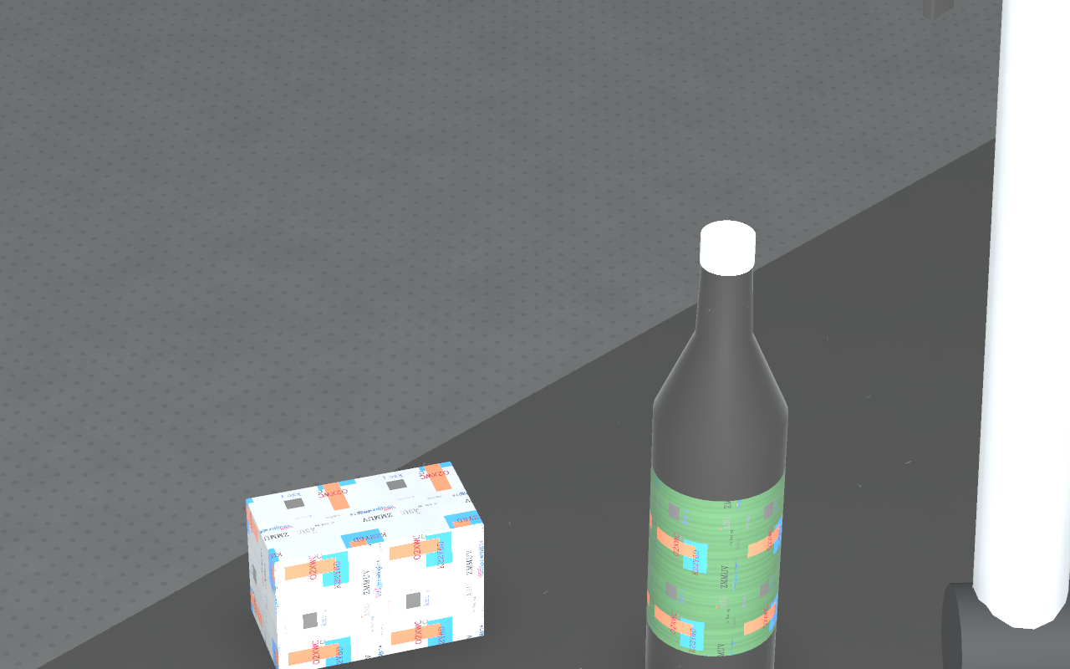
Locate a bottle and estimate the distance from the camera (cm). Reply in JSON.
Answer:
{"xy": [717, 479], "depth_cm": 188.3}

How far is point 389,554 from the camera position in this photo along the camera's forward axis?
197.4 cm

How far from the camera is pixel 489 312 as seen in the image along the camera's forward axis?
372.9 centimetres

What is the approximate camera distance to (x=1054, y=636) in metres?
1.812

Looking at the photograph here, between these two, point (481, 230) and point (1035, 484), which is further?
point (481, 230)

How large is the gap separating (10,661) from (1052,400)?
166.3 cm

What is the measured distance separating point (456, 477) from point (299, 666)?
0.146 m

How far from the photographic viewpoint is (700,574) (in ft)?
6.301

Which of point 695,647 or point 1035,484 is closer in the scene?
point 1035,484

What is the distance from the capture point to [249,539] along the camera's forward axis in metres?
2.015

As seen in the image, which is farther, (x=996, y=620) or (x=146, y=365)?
(x=146, y=365)

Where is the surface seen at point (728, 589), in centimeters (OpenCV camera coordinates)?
(11.0, 14.5, 192.5)

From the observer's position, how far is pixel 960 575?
2.083 metres

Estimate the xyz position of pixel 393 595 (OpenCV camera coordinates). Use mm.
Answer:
(-83, 153, 1991)

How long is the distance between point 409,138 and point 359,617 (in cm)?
209.6

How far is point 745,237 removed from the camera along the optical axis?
72.38 inches

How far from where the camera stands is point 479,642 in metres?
2.025

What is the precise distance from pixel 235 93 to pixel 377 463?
0.805m
